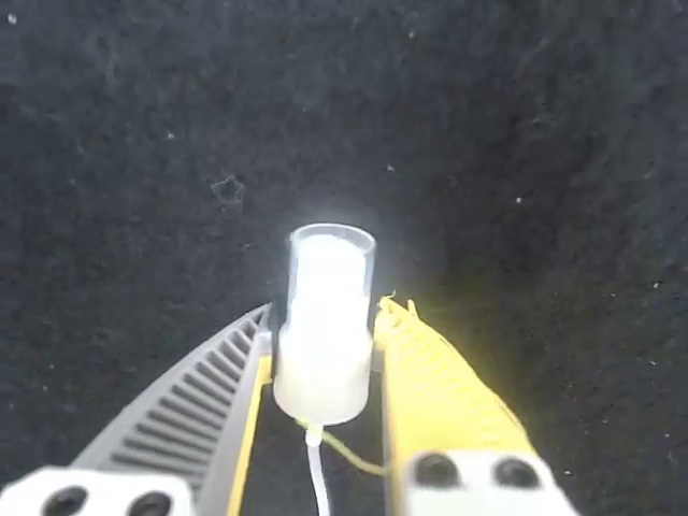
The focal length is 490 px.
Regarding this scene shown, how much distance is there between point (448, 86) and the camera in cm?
10.8

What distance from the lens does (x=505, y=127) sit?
0.368ft

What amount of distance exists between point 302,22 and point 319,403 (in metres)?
0.09

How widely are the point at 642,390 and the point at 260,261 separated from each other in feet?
0.40

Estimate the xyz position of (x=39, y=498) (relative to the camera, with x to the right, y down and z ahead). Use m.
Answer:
(-0.041, 0.034, 0.068)

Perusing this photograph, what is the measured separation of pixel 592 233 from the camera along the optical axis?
12.4 cm

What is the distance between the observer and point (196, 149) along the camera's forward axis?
0.377 ft

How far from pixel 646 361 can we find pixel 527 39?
0.10 m

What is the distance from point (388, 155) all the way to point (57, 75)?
0.249 ft

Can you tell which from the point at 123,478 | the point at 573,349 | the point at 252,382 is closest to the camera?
the point at 123,478

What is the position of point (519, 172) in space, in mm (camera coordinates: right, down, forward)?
(45, -19, 117)

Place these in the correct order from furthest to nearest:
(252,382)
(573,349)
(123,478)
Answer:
(573,349) > (252,382) > (123,478)

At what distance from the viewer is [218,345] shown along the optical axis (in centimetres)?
10.7

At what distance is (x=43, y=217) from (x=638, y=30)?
0.14 m

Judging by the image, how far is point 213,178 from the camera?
0.388 ft

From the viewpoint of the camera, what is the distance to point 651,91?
108mm

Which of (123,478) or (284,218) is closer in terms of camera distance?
(123,478)

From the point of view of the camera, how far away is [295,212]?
12.2cm

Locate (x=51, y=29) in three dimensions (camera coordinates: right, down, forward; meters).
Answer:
(-0.059, -0.047, 0.103)

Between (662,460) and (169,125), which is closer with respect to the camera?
(169,125)

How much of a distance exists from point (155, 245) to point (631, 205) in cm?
12.0

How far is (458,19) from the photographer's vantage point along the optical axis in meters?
0.10
